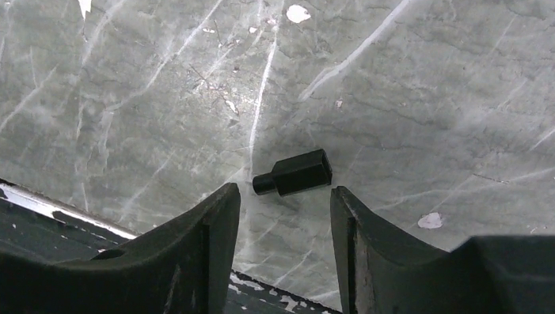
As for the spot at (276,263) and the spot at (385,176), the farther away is the spot at (276,263).
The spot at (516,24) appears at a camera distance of 113 mm.
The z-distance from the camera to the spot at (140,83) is 153 mm.
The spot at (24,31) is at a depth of 154 mm.
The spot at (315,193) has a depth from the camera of 158 mm.
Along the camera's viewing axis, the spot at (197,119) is 154 mm out.
